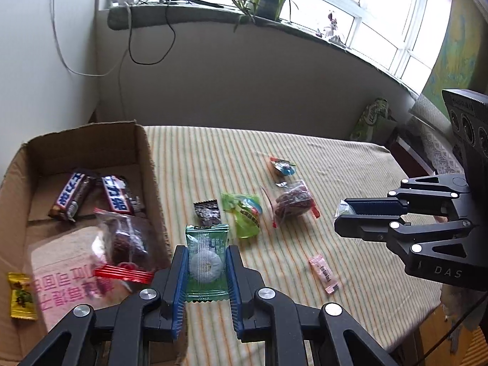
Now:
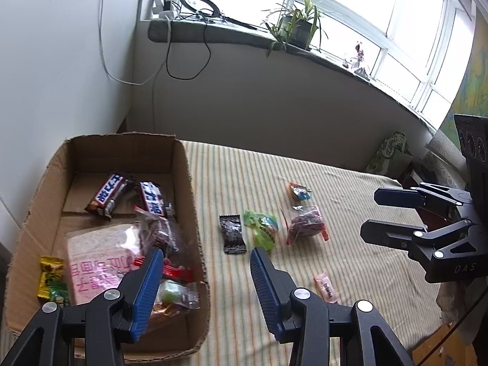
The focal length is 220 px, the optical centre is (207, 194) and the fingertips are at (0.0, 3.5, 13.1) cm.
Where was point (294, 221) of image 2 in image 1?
[279, 200]
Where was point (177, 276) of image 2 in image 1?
[145, 281]
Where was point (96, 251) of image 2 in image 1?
[58, 262]
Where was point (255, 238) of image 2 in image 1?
[237, 224]
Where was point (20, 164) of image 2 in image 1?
out of view
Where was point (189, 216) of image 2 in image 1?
[155, 209]
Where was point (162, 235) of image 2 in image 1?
[123, 235]
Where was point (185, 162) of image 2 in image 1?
[146, 149]
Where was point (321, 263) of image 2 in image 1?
[314, 244]
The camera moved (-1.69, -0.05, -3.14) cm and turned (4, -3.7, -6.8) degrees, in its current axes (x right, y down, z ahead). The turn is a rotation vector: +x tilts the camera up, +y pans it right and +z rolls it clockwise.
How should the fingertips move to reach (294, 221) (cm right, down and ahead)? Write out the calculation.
Match in image 1: (279, 200)
Lens distortion: small
Corrected for the turn = (279, 200) rotated by (-4, 3.7, 6.8) degrees = (293, 225)
Shift in y = 225 - 221 = 4 px, too small to triangulate
Depth by eye: about 27.6 cm
Right of the camera: about 11.6 cm
Down from the camera: about 3.5 cm
From the fingertips = (right, down, depth) - fingertips = (11.6, 3.5, 27.6) - (0.0, 3.5, 13.1) = (11.6, 0.0, 14.5) cm
Would closing now pinch that exact spot? no
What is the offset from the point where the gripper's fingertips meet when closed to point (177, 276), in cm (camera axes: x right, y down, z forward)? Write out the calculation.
Match in image 1: (145, 281)
Lens distortion: too large to triangulate
Depth by eye: about 17.7 cm
Right of the camera: about -2.5 cm
Down from the camera: about 6.9 cm
From the fingertips = (right, down, depth) - fingertips = (-2.5, 6.9, 17.7) - (0.0, 3.5, 13.1) = (-2.5, 3.4, 4.6) cm
Would closing now pinch that exact spot? no
